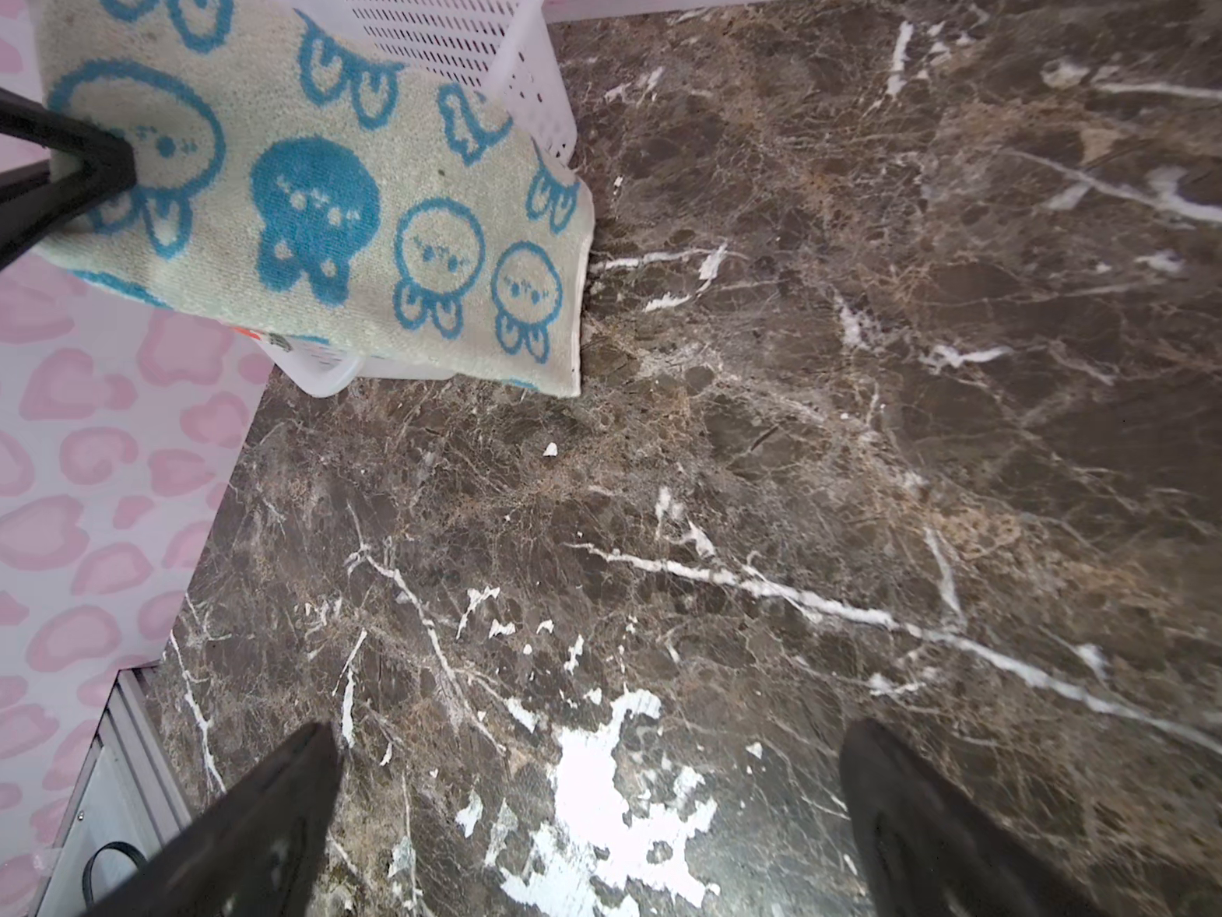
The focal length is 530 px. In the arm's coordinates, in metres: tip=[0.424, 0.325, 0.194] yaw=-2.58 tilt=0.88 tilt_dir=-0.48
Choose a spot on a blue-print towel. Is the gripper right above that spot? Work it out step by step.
Blue-print towel: at (349, 208)
Where the gripper would land: (785, 656)
Error right in the image ~ -0.135 m
Error up in the image ~ 0.182 m
Image right, in the arm's axes = (cos(yaw), sin(yaw)) = (cos(-2.58), sin(-2.58)) = (-0.846, -0.533)
Image up, in the arm's axes = (-sin(yaw), cos(yaw)) = (0.533, -0.846)
Move = error right * image right + error up * image up = -0.135 * (-0.846, -0.533) + 0.182 * (0.533, -0.846) = (0.211, -0.082) m
Goal = tip + move = (0.424, 0.325) + (0.211, -0.082) = (0.635, 0.243) m
Length of the move = sqrt(0.211**2 + (-0.082)**2) = 0.226 m
Lined up (within 0.02 m)? 0.226 >= 0.02, so no
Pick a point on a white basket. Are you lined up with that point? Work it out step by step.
White basket: at (462, 29)
Where the gripper would land: (785, 656)
Error right in the image ~ -0.165 m
Error up in the image ~ 0.391 m
Image right, in the arm's axes = (cos(yaw), sin(yaw)) = (cos(-2.58), sin(-2.58)) = (-0.846, -0.533)
Image up, in the arm's axes = (-sin(yaw), cos(yaw)) = (0.533, -0.846)
Move = error right * image right + error up * image up = -0.165 * (-0.846, -0.533) + 0.391 * (0.533, -0.846) = (0.348, -0.243) m
Goal = tip + move = (0.424, 0.325) + (0.348, -0.243) = (0.772, 0.082) m
Length of the move = sqrt(0.348**2 + (-0.243)**2) = 0.424 m
Lined up (within 0.02 m)? 0.424 >= 0.02, so no
